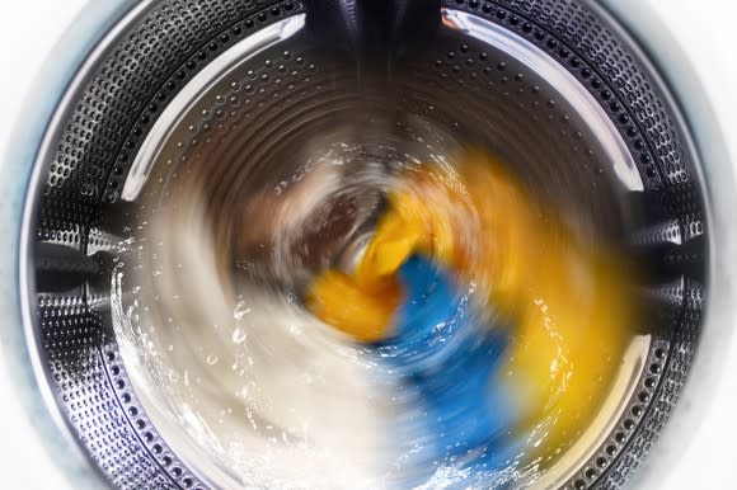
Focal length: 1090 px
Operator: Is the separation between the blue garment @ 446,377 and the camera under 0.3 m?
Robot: No
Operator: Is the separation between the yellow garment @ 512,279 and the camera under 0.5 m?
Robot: No
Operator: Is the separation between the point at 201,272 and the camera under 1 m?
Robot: Yes
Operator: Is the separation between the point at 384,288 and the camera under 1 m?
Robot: Yes
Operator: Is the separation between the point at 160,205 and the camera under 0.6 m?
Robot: No
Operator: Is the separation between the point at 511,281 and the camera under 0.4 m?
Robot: No
